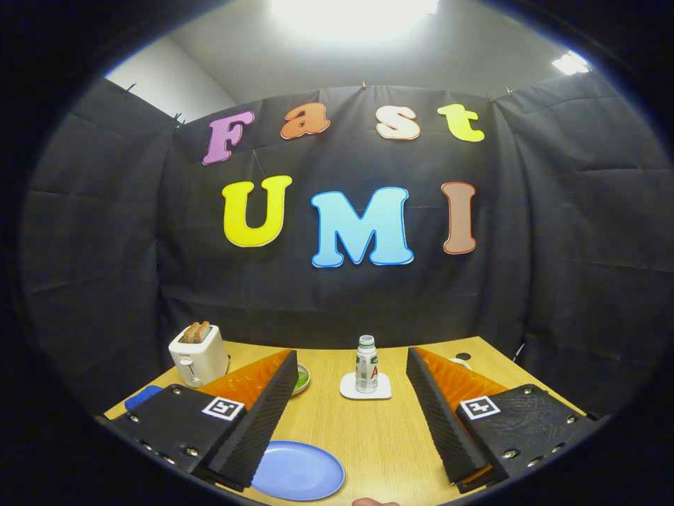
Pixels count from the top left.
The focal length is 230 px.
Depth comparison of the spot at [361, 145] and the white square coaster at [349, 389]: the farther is the spot at [361, 145].
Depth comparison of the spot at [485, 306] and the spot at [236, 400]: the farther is the spot at [485, 306].
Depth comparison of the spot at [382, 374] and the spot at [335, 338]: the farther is the spot at [335, 338].
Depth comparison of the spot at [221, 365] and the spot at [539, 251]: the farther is the spot at [539, 251].
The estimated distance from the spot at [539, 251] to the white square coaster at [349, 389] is 93cm.
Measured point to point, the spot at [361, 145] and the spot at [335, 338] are 90cm apart.
